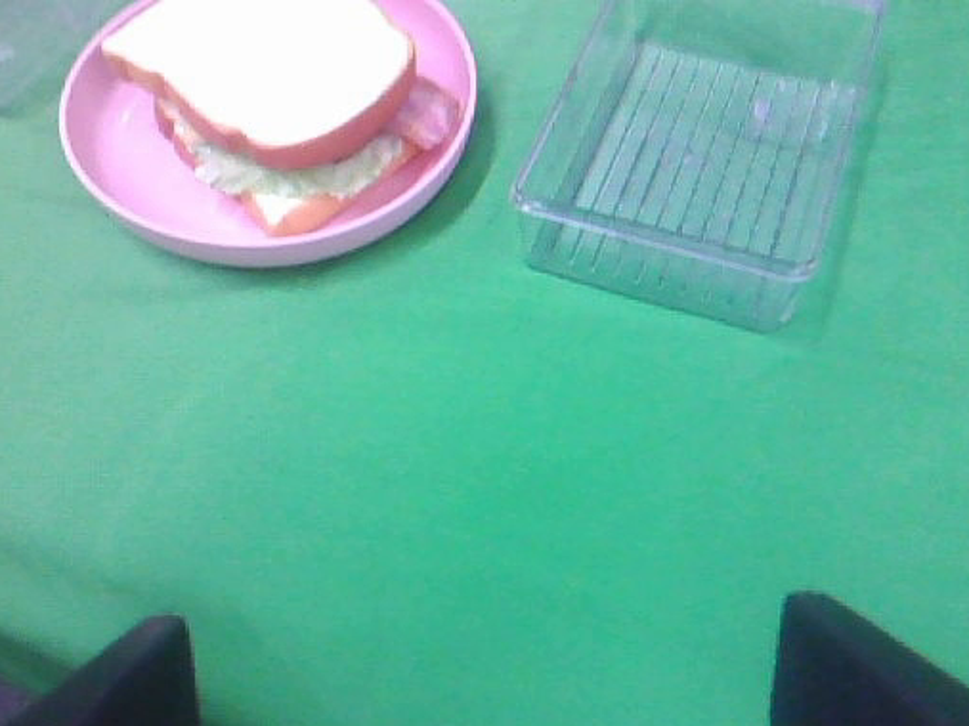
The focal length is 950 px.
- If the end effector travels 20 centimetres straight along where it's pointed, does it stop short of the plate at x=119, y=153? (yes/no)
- yes
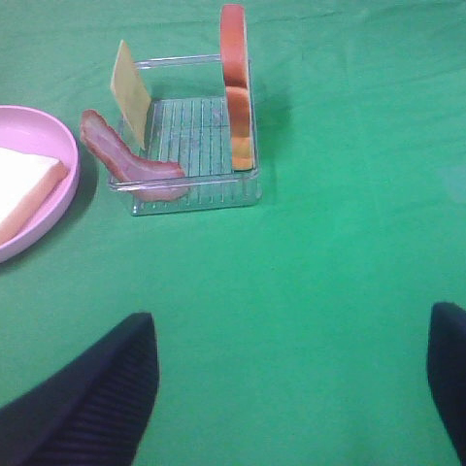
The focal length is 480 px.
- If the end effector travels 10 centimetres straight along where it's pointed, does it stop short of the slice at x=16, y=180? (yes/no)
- yes
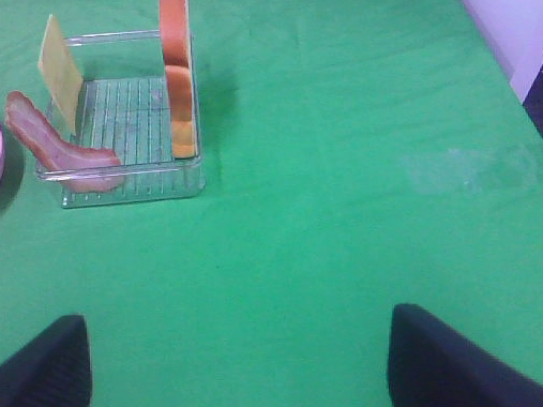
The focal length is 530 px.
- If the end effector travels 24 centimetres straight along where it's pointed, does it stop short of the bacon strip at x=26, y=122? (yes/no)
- yes
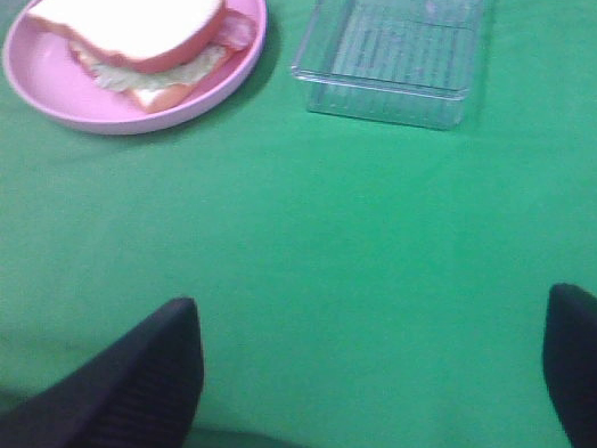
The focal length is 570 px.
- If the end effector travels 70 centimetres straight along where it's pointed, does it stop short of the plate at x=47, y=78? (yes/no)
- no
